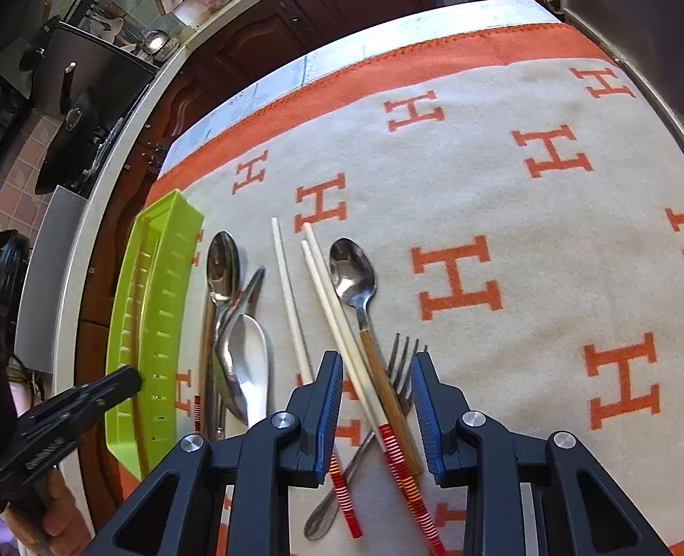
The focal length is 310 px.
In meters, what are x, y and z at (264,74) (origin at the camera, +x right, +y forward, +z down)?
(-0.266, 0.801, -0.650)

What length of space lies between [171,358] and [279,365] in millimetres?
139

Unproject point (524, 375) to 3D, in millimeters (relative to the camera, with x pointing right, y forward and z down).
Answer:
(91, 128, 49)

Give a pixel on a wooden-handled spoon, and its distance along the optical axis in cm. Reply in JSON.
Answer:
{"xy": [353, 270], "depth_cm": 18.7}

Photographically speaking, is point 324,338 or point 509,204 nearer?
point 509,204

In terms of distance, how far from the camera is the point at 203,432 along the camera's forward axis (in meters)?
0.22

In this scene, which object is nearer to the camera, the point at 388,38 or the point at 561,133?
the point at 561,133

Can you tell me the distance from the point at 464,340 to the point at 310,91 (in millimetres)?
307

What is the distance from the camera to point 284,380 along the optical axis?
0.20m

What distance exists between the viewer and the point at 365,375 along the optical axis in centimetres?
16.1

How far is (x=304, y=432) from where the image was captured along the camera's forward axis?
7.6 cm

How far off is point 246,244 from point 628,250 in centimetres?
28.4

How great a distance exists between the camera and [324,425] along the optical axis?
0.08 meters

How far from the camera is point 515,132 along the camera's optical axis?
0.17m

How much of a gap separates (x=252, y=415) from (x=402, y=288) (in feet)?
0.42

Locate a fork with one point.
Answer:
(403, 360)

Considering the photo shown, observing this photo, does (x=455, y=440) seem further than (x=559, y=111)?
No

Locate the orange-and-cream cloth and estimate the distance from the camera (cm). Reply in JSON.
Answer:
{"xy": [534, 226], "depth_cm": 14.7}

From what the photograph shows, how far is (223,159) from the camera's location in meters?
0.34

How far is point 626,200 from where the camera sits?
4.68 inches
